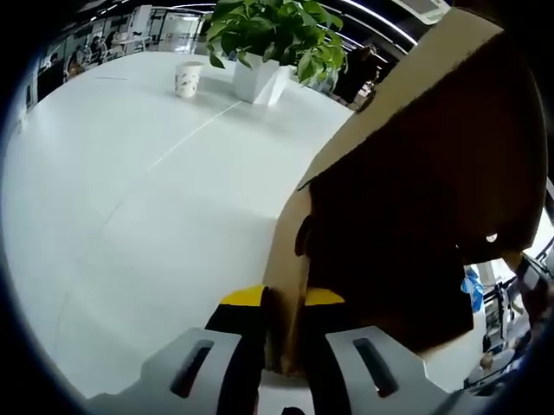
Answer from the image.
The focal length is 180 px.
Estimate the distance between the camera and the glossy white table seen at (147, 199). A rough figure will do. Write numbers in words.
sixteen centimetres
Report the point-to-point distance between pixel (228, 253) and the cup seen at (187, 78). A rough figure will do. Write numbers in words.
thirty-eight centimetres
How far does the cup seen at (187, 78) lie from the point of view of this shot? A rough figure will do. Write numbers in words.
twenty-eight centimetres
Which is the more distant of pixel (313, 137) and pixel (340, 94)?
pixel (340, 94)
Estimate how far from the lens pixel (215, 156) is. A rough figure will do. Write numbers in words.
twenty-four centimetres
